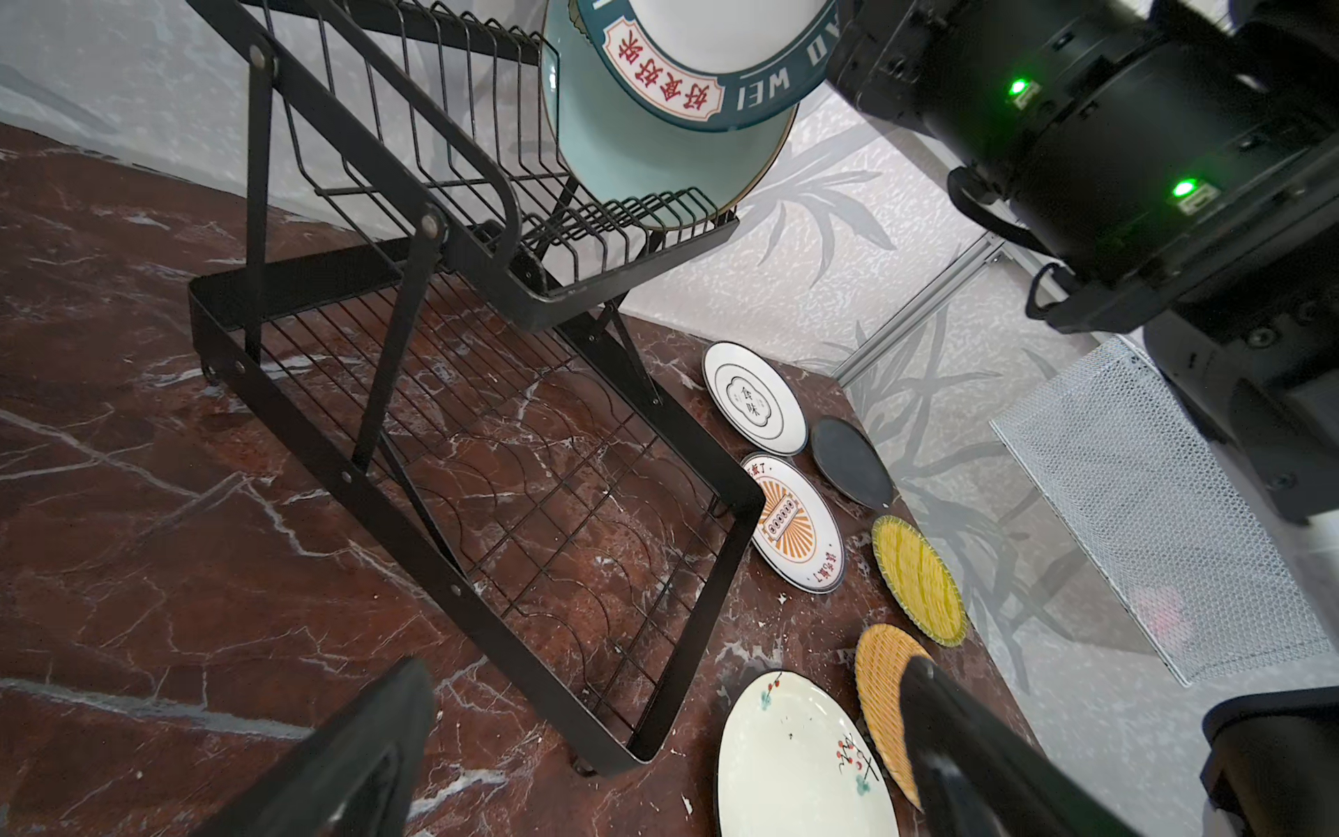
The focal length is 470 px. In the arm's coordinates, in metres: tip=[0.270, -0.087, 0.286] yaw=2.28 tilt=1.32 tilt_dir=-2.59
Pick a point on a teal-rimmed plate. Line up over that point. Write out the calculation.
Teal-rimmed plate: pixel (713, 62)
Spot straight below the gripper: below the picture
Offset right in the picture ~ -0.003 m
Offset up in the picture ~ 0.308 m
Picture right, in the arm's axes = (cos(yaw), sin(yaw)) = (cos(2.28), sin(2.28)) = (-0.651, 0.759)
Picture up, in the arm's axes = (-sin(yaw), cos(yaw)) = (-0.759, -0.651)
Move = offset right * picture right + offset up * picture up = -0.003 * (-0.651, 0.759) + 0.308 * (-0.759, -0.651) = (-0.232, -0.203) m
Goal = tip + move = (0.270, -0.087) + (-0.232, -0.203) = (0.038, -0.290) m
Distance to move = sqrt((-0.232)**2 + (-0.203)**2) = 0.308 m
Lined up to begin with (within 0.02 m)? 0.308 >= 0.02, so no
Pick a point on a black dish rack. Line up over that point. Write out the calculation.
Black dish rack: pixel (434, 358)
Spot straight below the gripper: below the picture
Offset right in the picture ~ -0.097 m
Offset up in the picture ~ 0.328 m
Picture right, in the arm's axes = (cos(yaw), sin(yaw)) = (cos(2.28), sin(2.28)) = (-0.651, 0.759)
Picture up, in the arm's axes = (-sin(yaw), cos(yaw)) = (-0.759, -0.651)
Move = offset right * picture right + offset up * picture up = -0.097 * (-0.651, 0.759) + 0.328 * (-0.759, -0.651) = (-0.186, -0.287) m
Goal = tip + move = (0.270, -0.087) + (-0.186, -0.287) = (0.084, -0.374) m
Distance to move = sqrt((-0.186)**2 + (-0.287)**2) = 0.342 m
Lined up to begin with (within 0.02 m)? 0.342 >= 0.02, so no
